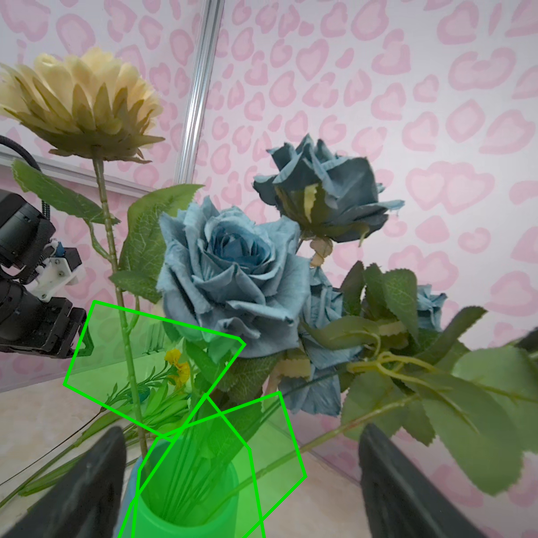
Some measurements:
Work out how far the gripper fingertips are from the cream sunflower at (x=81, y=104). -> 7.6 in
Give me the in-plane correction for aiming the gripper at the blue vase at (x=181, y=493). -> left by 1.6 in and down by 5.4 in
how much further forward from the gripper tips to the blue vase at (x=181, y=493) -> 2.4 in
